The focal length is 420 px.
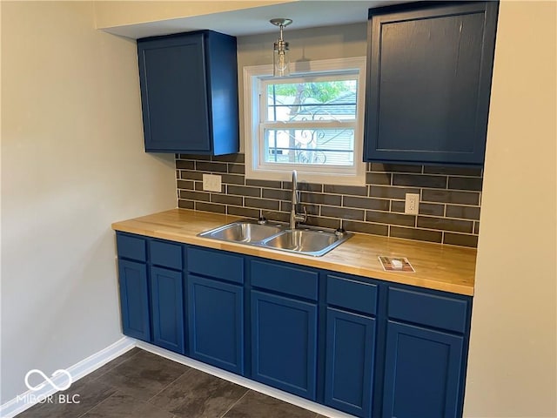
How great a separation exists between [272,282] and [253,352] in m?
0.45

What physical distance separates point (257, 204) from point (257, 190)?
0.31 feet

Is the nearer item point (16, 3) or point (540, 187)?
point (540, 187)

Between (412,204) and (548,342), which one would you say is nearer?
(548,342)

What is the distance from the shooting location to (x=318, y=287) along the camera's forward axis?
6.68ft

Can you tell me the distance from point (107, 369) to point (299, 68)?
2.21m

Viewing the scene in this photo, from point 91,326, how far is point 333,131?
6.33 ft

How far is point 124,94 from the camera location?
2.66 m

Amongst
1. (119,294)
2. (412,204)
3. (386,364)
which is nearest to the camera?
(386,364)

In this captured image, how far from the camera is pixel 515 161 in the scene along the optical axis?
1.52m

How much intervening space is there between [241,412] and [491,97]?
1920mm

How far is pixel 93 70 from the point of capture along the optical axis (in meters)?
2.45

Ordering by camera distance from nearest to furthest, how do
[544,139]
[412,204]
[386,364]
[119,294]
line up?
[544,139] → [386,364] → [412,204] → [119,294]

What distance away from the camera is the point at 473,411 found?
1.76 meters

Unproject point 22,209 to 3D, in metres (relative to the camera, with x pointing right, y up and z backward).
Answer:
(-1.32, 0.00, -2.16)

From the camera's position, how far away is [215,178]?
2.97m

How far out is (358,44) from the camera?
7.63 feet

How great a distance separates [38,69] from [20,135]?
0.36 metres

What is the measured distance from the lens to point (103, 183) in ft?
8.49

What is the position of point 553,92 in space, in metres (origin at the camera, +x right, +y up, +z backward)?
(0.94, 0.40, -1.43)

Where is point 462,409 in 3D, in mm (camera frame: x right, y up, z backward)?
(787, -858, -1796)

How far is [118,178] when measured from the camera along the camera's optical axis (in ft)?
8.81
